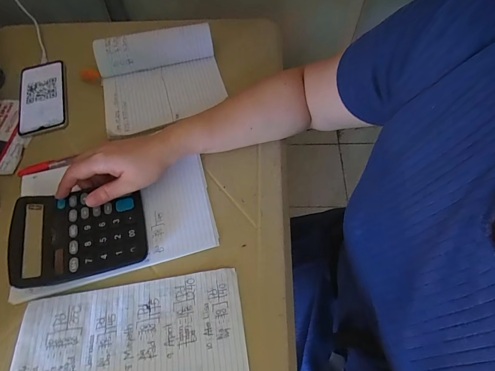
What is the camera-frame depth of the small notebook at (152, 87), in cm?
48.4
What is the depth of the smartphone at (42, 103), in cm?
49.5
